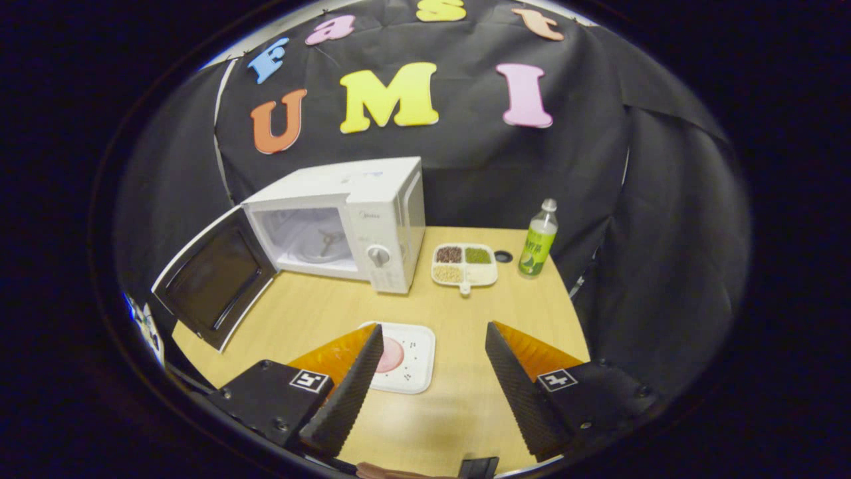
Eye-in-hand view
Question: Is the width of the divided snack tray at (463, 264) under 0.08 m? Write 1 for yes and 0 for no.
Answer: 0

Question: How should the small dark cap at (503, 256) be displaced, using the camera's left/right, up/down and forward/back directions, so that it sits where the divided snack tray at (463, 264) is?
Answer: 0.115 m to the left, then 0.019 m down, then 0.027 m back

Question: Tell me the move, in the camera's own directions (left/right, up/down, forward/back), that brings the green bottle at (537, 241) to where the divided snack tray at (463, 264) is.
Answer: 0.134 m to the left, then 0.064 m down, then 0.127 m forward

